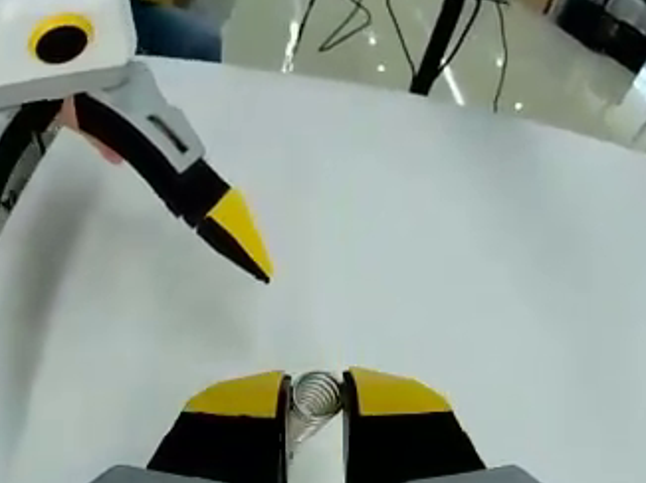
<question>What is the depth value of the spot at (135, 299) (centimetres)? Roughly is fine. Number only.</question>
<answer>25</answer>
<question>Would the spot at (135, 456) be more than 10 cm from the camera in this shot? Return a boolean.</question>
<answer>true</answer>
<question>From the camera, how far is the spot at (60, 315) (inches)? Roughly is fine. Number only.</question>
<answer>9</answer>
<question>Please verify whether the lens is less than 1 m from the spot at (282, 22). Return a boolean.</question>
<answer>false</answer>
